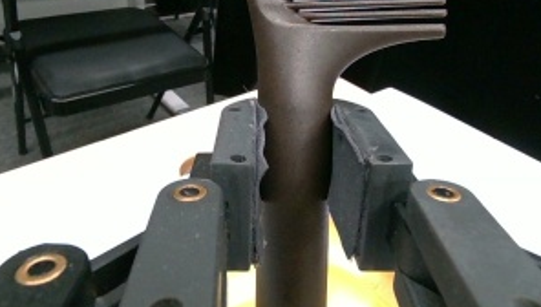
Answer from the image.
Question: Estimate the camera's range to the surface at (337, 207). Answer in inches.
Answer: The depth is 3.8 inches.

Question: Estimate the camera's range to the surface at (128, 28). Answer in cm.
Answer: Around 99.9 centimeters.

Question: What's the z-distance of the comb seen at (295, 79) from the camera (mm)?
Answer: 97 millimeters, roughly.

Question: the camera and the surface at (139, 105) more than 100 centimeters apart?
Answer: yes

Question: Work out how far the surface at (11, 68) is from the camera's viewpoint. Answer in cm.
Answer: I'd say 84.7 centimeters.

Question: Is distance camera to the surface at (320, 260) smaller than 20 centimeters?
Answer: yes

